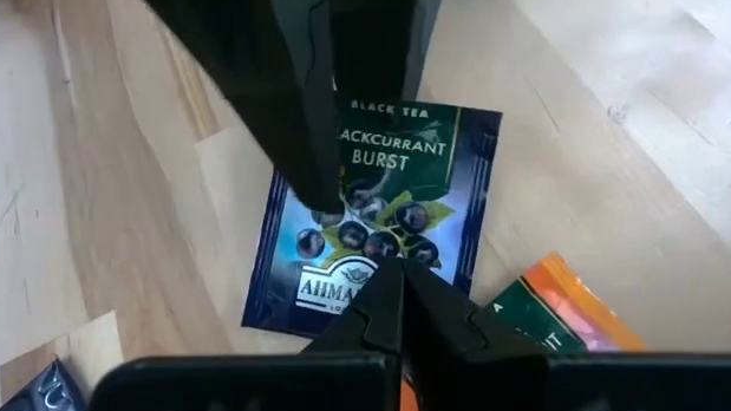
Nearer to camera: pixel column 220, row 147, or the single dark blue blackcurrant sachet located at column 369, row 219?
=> the single dark blue blackcurrant sachet located at column 369, row 219
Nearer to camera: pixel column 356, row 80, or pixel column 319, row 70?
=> pixel column 319, row 70
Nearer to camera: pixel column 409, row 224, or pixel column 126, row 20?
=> pixel column 409, row 224
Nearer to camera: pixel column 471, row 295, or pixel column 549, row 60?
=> pixel column 471, row 295
